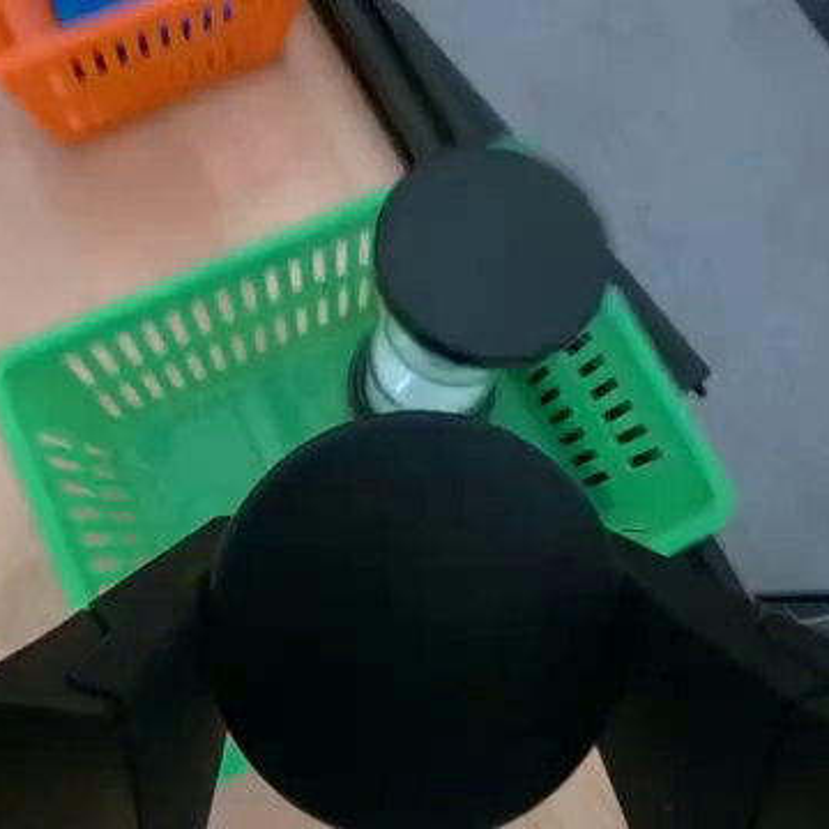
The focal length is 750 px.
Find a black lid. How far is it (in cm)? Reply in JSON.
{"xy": [489, 254], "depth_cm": 13.9}
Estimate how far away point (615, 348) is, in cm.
19.1
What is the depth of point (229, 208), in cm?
25.3
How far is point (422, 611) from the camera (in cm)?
7.8
